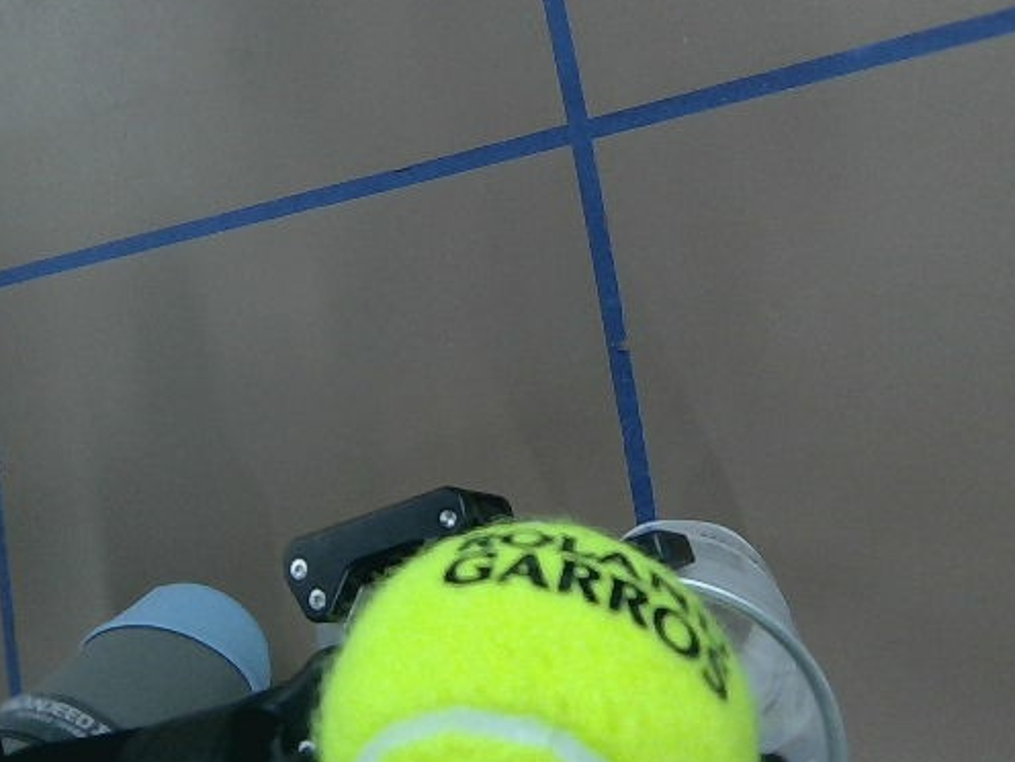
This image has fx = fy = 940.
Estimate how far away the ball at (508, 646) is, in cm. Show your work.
Actual size ≈ 6.3 cm
Opposite edges: (342, 646), (729, 646)
Size in pixels = 729 - 342 = 387 px
Depth = focal length × actual size / size in pixels = 940 × 6.3 / 387 = 15.3 cm
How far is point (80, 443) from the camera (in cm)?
56.1
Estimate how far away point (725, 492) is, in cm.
41.7
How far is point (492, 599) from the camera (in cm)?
14.7
